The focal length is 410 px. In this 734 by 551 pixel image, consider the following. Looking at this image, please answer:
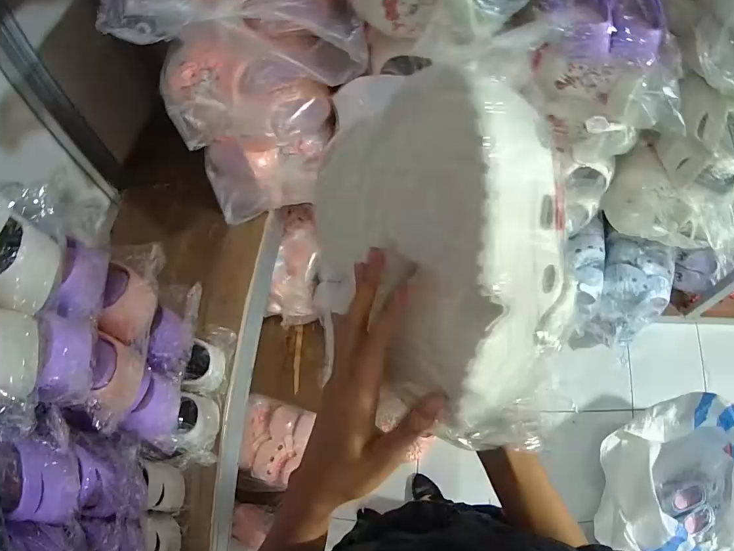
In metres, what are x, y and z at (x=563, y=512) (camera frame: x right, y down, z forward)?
(0.178, 0.210, 0.287)

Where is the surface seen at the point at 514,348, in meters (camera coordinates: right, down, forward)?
(0.079, 0.038, 0.204)

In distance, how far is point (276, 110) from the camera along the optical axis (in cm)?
51.3

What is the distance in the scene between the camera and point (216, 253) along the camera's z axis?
0.705 metres

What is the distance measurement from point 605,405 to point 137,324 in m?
1.486

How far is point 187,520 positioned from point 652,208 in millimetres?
915

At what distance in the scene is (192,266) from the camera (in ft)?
2.275

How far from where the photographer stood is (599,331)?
3.960ft

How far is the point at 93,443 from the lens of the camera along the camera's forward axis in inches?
14.46

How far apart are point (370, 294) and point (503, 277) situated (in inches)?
3.30

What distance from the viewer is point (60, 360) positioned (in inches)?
11.30

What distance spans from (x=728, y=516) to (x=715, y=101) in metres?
1.133

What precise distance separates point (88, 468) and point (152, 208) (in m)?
0.608

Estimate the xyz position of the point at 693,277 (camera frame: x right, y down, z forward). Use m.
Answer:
(1.212, -0.028, 1.146)

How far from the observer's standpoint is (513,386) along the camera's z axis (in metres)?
0.214

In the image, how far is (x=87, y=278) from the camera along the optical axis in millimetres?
347

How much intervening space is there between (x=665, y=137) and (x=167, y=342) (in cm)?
79.7

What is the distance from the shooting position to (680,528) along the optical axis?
2.042ft
